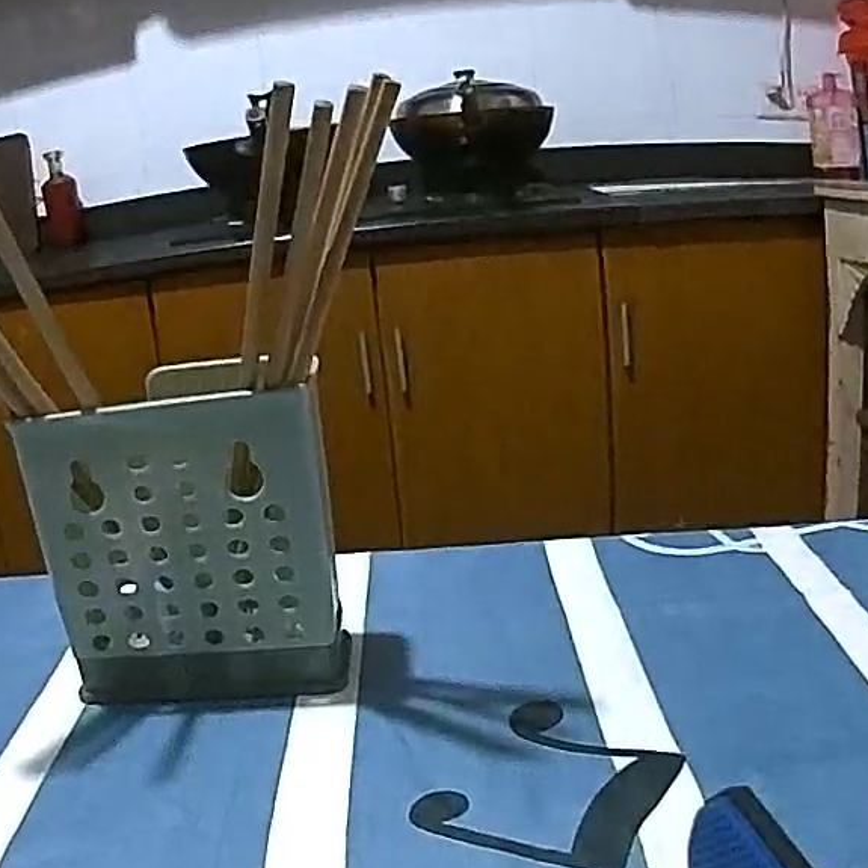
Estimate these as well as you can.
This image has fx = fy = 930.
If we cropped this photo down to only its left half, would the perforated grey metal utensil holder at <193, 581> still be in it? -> yes
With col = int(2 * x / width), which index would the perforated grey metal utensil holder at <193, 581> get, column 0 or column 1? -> column 0
